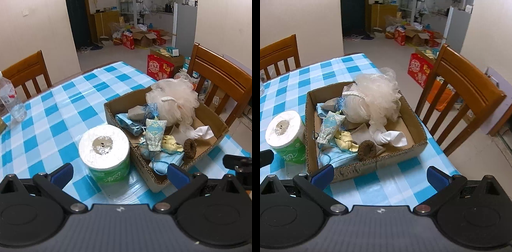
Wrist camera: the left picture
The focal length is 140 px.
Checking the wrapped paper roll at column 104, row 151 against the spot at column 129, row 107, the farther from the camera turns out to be the spot at column 129, row 107.
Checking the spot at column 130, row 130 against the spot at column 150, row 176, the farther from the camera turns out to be the spot at column 130, row 130.
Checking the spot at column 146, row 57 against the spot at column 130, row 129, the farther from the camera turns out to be the spot at column 146, row 57.
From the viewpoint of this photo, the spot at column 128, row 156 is 0.28 m away.
